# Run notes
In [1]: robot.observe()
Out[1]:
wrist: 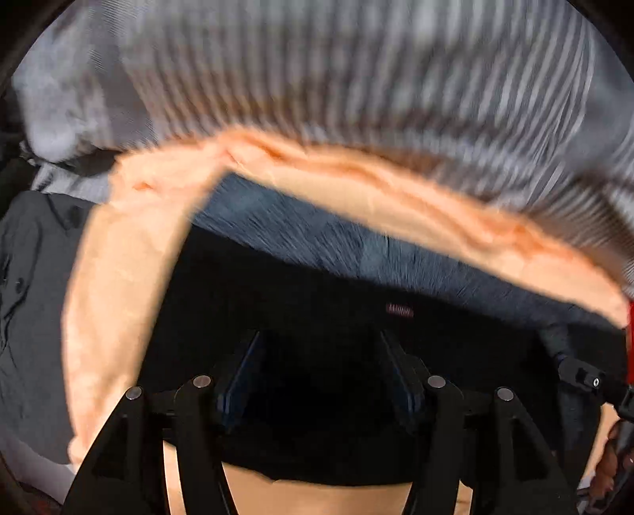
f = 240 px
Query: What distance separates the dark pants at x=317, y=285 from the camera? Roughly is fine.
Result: 156 mm
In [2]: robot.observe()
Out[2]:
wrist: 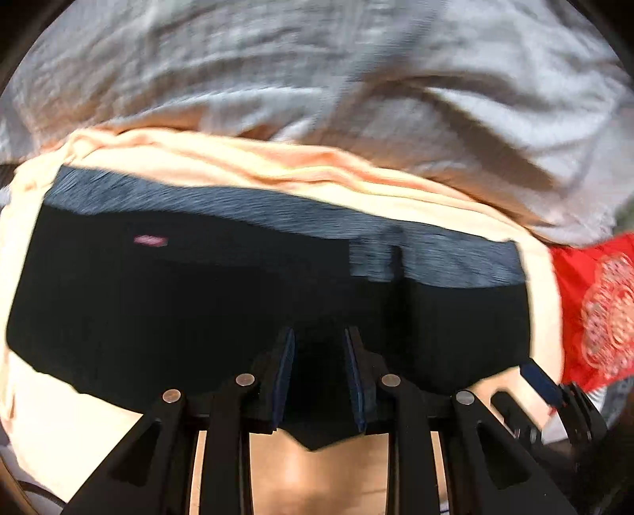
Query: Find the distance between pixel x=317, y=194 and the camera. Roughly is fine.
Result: 241 mm
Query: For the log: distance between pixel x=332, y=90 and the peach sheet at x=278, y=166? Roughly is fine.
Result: 89 mm
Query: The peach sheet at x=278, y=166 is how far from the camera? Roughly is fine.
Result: 214 mm
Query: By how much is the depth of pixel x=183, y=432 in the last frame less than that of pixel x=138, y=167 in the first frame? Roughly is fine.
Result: 108 mm
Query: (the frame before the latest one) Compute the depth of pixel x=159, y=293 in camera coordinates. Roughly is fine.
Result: 149 mm
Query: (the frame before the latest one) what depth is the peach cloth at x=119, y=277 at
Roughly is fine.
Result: 148 mm
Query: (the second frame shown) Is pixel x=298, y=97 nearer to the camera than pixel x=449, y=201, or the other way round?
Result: Pixel x=298, y=97
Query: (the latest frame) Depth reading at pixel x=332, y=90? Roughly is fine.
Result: 159 mm
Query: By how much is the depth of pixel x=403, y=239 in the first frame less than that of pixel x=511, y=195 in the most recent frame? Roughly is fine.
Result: 102 mm
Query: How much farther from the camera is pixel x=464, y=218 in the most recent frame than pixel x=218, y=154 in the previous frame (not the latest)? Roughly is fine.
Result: 121 mm
